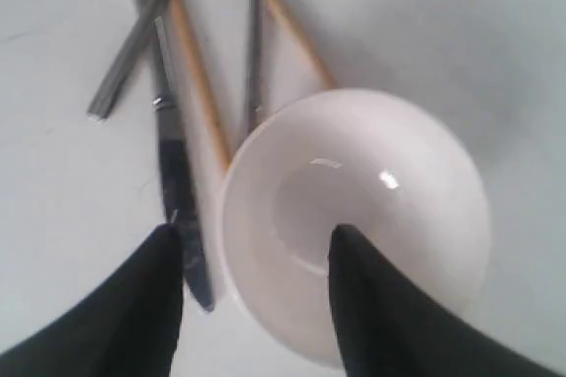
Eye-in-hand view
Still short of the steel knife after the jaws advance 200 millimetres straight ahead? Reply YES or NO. NO
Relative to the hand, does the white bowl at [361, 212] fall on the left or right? right
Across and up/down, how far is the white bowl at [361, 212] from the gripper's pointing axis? right by 51 millimetres; down by 46 millimetres
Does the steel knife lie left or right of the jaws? left
